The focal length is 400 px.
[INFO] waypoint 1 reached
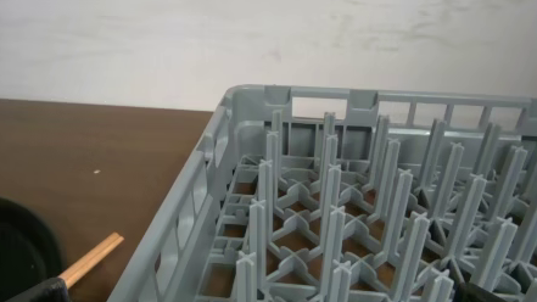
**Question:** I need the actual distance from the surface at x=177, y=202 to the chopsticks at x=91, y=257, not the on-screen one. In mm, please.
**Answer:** 105 mm

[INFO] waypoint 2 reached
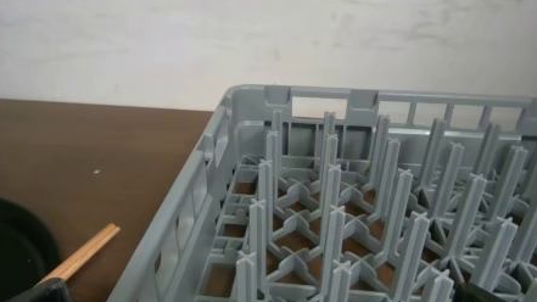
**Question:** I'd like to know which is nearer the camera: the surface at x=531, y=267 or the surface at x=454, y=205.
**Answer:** the surface at x=531, y=267

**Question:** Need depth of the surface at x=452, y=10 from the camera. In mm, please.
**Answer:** 530 mm

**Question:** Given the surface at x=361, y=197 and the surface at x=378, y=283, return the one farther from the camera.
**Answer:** the surface at x=361, y=197

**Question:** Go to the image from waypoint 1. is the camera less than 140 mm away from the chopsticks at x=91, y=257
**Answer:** nope

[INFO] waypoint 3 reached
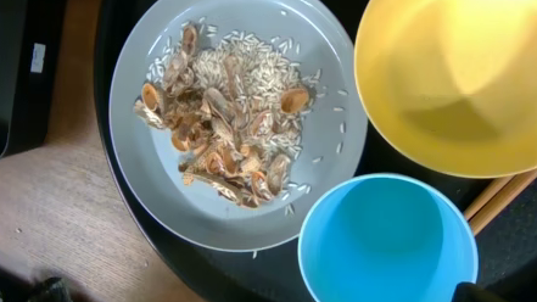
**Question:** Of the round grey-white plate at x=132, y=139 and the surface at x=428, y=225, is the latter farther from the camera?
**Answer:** nope

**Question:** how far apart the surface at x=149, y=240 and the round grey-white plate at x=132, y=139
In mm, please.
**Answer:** 78 mm

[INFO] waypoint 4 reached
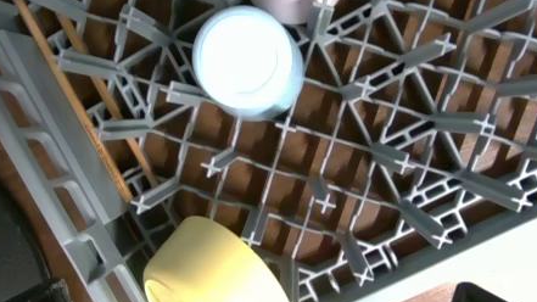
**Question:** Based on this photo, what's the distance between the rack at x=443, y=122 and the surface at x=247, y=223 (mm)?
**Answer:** 161 mm

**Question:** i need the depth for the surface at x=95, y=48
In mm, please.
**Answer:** 332 mm

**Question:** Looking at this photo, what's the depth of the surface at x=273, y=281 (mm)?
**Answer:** 243 mm

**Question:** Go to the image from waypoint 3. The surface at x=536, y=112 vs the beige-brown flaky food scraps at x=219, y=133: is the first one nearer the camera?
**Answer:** yep

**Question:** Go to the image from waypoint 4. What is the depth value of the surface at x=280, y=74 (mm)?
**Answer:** 223 mm

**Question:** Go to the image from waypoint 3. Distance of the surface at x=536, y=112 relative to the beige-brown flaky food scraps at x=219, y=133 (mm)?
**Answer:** 187 mm

